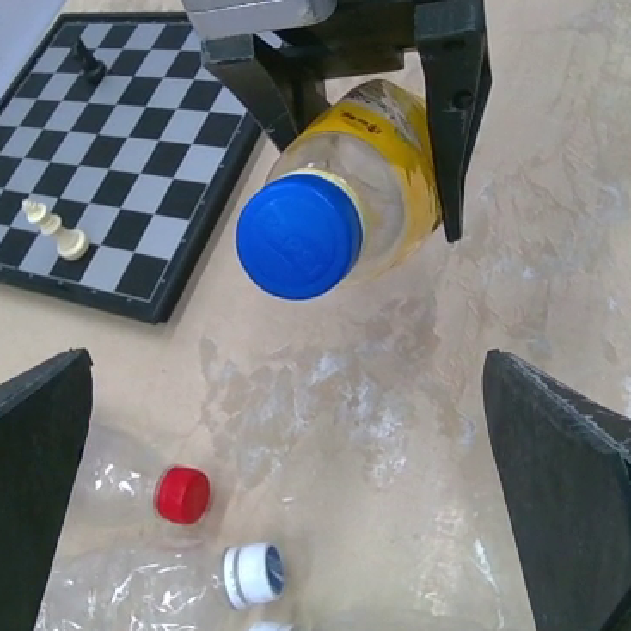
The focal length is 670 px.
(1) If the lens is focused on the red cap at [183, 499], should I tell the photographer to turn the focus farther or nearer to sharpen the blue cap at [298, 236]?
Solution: Nearer
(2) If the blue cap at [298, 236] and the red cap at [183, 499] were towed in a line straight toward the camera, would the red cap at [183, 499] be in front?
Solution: No
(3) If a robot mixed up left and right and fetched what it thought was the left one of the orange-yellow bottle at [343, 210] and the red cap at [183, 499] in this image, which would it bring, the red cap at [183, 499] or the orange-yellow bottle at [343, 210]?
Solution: The orange-yellow bottle
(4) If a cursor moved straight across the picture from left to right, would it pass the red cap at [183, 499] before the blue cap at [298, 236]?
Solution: Yes
